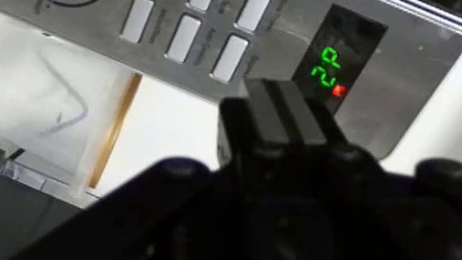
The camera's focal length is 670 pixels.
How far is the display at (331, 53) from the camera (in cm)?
27.3
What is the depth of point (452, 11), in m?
0.252
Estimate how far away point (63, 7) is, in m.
0.289
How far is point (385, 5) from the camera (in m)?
0.257
